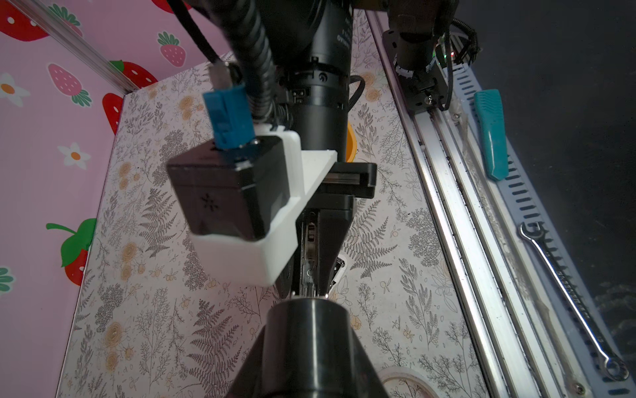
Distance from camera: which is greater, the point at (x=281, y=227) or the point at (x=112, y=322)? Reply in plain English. The point at (x=112, y=322) is further.
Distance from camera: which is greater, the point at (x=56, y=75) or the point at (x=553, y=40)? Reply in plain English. The point at (x=56, y=75) is further.
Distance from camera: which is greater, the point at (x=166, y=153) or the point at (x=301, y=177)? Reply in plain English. The point at (x=166, y=153) is further.
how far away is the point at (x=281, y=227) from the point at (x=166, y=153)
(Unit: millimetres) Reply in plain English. Looks like 585 millimetres.
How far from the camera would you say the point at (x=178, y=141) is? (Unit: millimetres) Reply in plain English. That's 542 millimetres.
